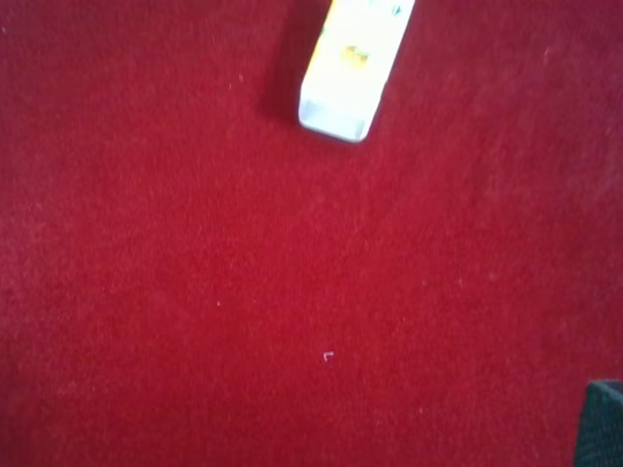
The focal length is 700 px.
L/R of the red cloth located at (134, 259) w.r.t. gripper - left
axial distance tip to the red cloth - 266 mm
